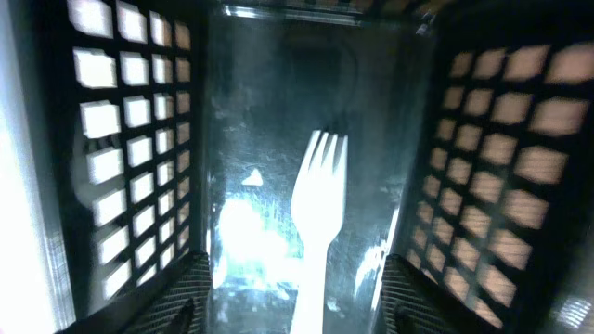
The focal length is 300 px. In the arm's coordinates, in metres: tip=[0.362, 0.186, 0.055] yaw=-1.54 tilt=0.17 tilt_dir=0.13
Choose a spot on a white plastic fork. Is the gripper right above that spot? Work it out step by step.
White plastic fork: at (320, 184)
Where the gripper would land: (296, 203)
Offset right in the image ≈ 0.012 m
Offset up in the image ≈ 0.011 m
Image right, in the arm's axes = (cos(yaw), sin(yaw)) = (cos(-1.54), sin(-1.54)) = (0.031, -1.000)
Image up, in the arm's axes = (-sin(yaw), cos(yaw)) = (1.000, 0.031)
Move = offset right × image right + offset up × image up = 0.012 × (0.031, -1.000) + 0.011 × (1.000, 0.031) = (0.011, -0.012) m
New position = tip + move = (0.362, 0.186) + (0.011, -0.012) = (0.373, 0.174) m
Distance to move = √(0.011² + (-0.012)²) = 0.016 m
Lined up (within 0.02 m)? 0.016 < 0.02, so yes
